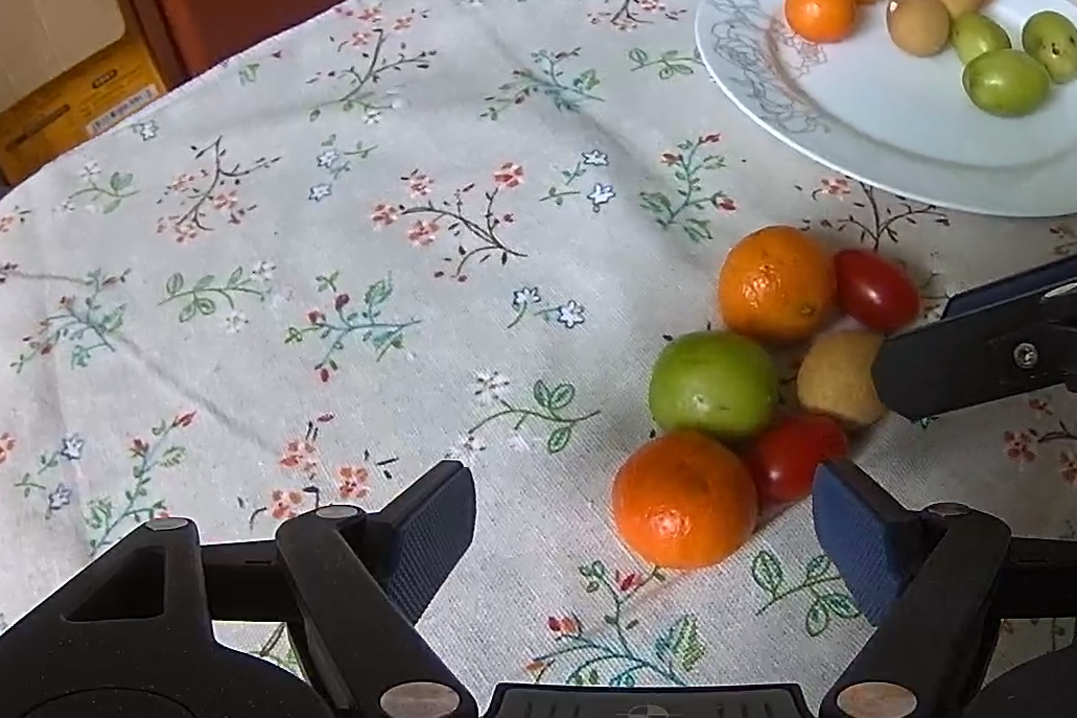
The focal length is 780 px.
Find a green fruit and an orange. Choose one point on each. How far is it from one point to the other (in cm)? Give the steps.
Green fruit: at (715, 383), depth ≈ 18.4 cm
Orange: at (686, 501), depth ≈ 16.5 cm
Gap across the image ≈ 2.5 cm
Depth gap = 18.4 - 16.5 = 1.9 cm
Straight-line distance = √(gap across the image² + depth gap²) = √(2.5² + 1.9²) = 3.1 cm
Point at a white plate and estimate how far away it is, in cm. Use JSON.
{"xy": [889, 118], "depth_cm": 28.2}
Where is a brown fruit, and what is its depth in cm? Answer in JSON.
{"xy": [918, 24], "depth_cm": 29.9}
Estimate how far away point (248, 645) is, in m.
0.160
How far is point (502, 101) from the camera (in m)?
0.292
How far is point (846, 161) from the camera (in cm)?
25.0
